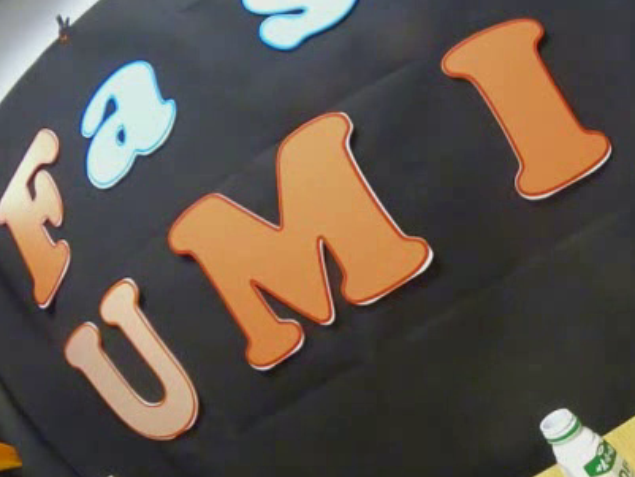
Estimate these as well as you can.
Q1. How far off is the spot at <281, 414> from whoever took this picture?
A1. 0.845 m

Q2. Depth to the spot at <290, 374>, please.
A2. 0.830 m

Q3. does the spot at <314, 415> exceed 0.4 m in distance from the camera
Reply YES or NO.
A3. YES

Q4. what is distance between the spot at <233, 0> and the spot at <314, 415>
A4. 0.822 m

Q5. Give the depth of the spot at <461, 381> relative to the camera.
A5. 0.734 m

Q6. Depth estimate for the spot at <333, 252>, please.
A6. 0.786 m

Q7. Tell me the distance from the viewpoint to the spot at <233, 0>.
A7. 0.856 m

